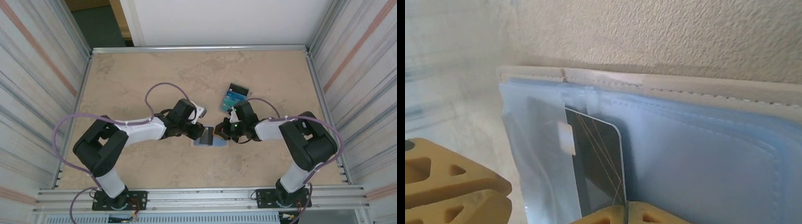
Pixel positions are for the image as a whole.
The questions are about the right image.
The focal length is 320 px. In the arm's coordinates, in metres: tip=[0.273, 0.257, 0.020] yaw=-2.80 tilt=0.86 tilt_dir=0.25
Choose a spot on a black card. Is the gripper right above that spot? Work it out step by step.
Black card: at (599, 155)
Where the gripper would land: (652, 205)
Gap right in the picture: about -0.015 m
Gap up in the picture: about 0.014 m
Picture right, in the arm's axes = (cos(yaw), sin(yaw)) = (cos(-2.80), sin(-2.80)) = (-0.942, -0.335)
Picture up, in the arm's axes = (-sin(yaw), cos(yaw)) = (0.335, -0.942)
Move = gap right * picture right + gap up * picture up = -0.015 * (-0.942, -0.335) + 0.014 * (0.335, -0.942) = (0.019, -0.008) m
New position = tip + move = (0.273, 0.257) + (0.019, -0.008) = (0.292, 0.249) m
Length of the move = sqrt(0.019^2 + (-0.008)^2) = 0.021 m
Lined up (within 0.02 m)? 0.021 >= 0.02, so no
